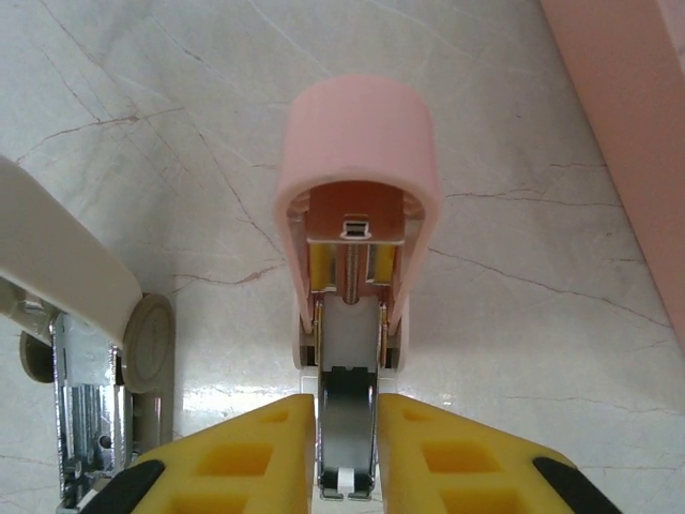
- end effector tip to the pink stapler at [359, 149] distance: 7 centimeters
